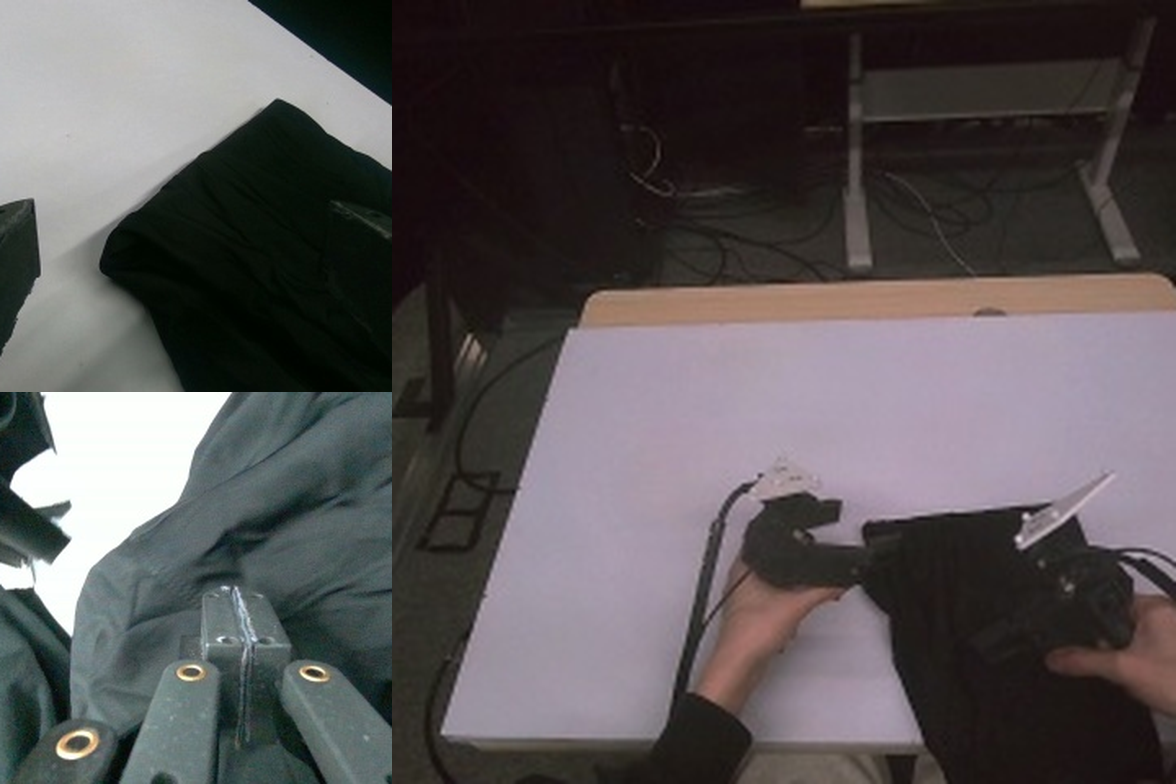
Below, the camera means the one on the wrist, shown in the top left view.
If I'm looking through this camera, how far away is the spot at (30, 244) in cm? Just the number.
8.2
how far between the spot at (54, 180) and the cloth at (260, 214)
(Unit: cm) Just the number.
10.5
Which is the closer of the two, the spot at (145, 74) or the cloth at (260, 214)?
cloth at (260, 214)
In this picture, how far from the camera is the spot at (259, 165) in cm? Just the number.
22.8
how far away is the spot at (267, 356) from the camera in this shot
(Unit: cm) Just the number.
13.2
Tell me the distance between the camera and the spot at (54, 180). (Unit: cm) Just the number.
14.6
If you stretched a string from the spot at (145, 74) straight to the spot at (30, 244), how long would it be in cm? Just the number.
17.9
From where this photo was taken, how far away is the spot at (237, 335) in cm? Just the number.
13.2
